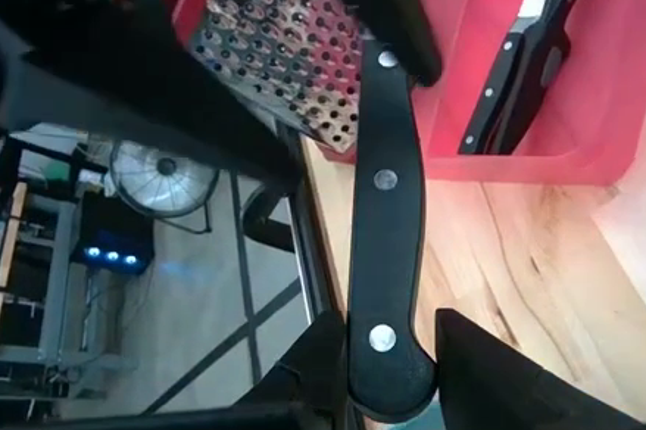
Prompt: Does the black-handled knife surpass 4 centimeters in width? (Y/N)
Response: N.

